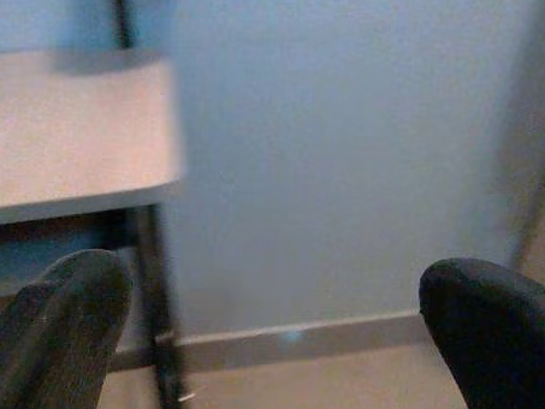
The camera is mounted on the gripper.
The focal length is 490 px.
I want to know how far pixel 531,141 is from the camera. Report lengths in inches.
35.0 inches from the camera.

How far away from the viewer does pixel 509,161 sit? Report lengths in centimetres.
Maybe 89.9 centimetres.

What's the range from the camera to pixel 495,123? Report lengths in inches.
Close to 33.8 inches.

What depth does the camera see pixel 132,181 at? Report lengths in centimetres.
It's 32.2 centimetres away.

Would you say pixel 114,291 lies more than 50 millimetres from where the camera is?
Yes

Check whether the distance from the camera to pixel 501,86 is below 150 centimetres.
Yes

